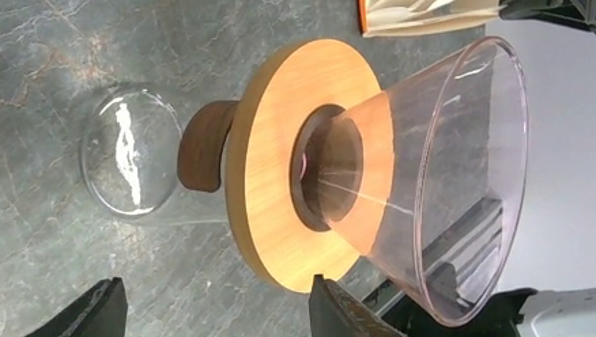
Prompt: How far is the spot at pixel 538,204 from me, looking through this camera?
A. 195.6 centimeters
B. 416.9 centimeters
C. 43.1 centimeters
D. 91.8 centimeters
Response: D.

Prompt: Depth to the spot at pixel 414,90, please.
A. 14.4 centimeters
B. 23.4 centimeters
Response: B.

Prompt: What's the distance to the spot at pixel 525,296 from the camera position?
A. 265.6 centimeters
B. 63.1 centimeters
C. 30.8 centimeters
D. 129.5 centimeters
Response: B.

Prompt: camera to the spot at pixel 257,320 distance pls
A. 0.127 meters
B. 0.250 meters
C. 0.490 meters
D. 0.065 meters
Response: C.

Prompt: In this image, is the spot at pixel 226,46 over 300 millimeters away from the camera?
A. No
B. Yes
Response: B.

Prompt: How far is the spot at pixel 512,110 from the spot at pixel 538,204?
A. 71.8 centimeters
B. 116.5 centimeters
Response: A.

